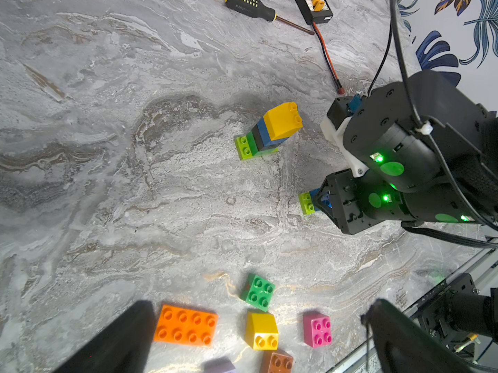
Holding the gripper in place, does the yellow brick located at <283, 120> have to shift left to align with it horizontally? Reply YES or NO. YES
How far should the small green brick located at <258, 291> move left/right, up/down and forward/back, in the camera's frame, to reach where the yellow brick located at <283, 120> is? right by 1.2 inches / up by 7.8 inches / back by 0.5 inches
